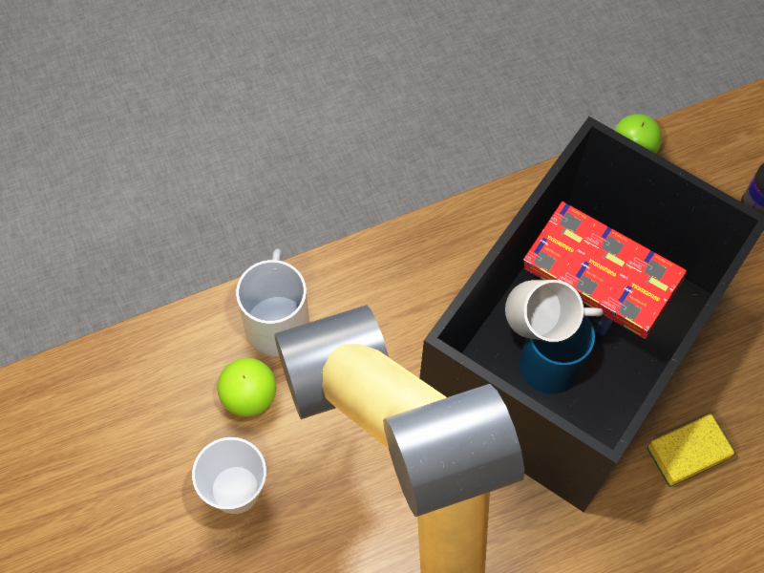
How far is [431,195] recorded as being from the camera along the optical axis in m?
2.667

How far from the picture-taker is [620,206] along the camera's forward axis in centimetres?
160.6

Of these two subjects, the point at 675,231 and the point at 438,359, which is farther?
the point at 675,231

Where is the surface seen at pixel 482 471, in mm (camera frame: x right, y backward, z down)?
(70, -819, 129)

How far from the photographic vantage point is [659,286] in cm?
143.5

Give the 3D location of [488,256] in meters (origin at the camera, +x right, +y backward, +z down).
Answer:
(0.129, -1.419, -0.036)

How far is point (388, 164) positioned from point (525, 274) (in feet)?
3.604

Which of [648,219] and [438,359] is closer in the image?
[438,359]

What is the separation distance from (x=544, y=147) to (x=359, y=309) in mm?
1826

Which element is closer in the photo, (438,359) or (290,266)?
(438,359)

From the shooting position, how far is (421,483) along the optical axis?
0.810 meters

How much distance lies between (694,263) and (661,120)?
0.270 metres

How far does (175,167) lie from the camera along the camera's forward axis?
2.690 meters

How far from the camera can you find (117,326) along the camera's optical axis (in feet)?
5.292

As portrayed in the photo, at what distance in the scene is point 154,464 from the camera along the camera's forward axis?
153.1 cm

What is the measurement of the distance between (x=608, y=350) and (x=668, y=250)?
0.163 meters

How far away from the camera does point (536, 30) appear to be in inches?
112.84

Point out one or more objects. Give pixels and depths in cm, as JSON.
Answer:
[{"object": "cup", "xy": [229, 475], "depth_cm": 152.2}]
